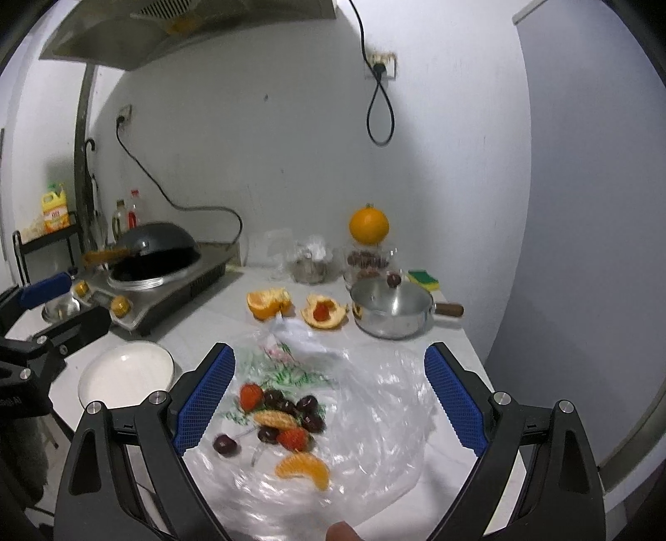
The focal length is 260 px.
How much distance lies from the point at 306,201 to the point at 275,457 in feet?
2.114

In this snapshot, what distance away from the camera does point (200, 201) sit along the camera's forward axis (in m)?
0.764

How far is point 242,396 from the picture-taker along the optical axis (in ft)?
0.986

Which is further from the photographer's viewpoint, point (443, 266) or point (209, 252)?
point (443, 266)

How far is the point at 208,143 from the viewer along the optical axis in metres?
0.691

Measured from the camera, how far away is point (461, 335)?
1.562 feet

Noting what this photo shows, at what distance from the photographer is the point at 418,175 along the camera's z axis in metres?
0.657

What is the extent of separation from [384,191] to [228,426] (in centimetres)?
66.2

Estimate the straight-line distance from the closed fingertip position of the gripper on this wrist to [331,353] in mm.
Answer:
218

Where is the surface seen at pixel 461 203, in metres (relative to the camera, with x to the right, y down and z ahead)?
(0.388, -0.204, 0.663)

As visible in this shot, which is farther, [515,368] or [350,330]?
[515,368]

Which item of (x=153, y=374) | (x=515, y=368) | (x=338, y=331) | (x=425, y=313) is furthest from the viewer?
(x=515, y=368)

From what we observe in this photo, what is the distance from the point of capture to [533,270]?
58.0cm

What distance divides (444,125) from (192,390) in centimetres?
78.9

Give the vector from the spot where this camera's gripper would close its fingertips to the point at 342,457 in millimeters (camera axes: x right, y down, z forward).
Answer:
(14, 177, 112)

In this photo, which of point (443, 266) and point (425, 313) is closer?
point (425, 313)

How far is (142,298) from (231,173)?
47.8 cm

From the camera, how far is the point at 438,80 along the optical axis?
541 millimetres

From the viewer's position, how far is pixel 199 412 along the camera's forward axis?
7.3 cm

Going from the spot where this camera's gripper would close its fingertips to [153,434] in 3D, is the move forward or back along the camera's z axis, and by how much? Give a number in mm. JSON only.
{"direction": "back", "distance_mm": 79}

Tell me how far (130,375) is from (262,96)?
0.781 m

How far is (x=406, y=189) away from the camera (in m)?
0.676

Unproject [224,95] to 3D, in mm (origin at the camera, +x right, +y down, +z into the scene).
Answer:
(-336, -568, 628)

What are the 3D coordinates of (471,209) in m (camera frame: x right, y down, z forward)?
(0.421, -0.187, 0.664)

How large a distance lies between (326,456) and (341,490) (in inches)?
1.95

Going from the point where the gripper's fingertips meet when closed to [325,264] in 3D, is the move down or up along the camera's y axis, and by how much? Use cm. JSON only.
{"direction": "up", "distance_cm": 5.8}

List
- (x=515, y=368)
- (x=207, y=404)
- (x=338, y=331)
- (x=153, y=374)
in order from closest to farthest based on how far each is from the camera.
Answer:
(x=207, y=404), (x=153, y=374), (x=338, y=331), (x=515, y=368)
